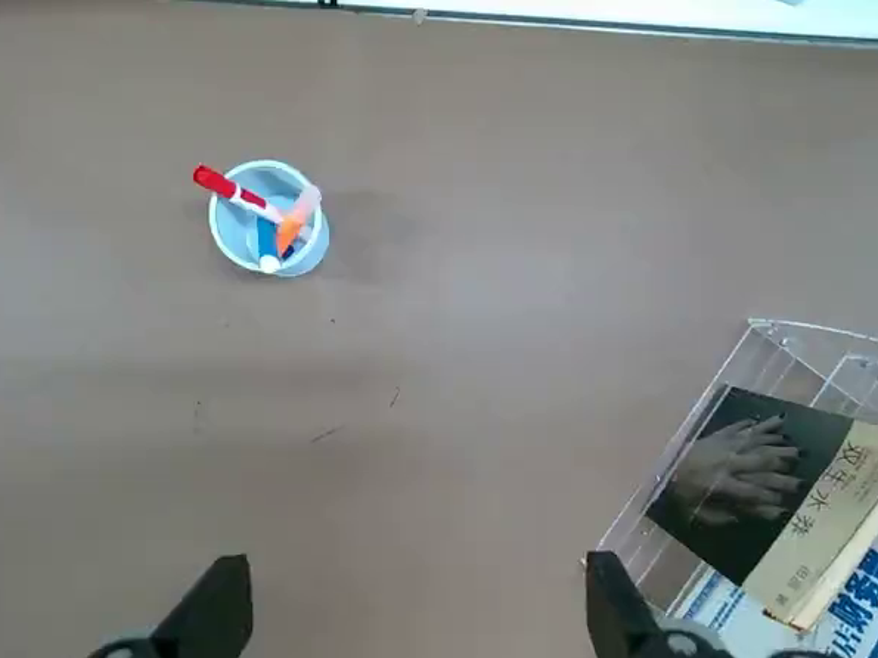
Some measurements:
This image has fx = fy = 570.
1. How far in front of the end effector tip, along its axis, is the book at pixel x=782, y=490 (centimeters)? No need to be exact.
31 centimetres
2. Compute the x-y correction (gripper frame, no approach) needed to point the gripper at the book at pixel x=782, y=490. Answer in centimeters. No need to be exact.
Right: 28 centimetres; down: 9 centimetres
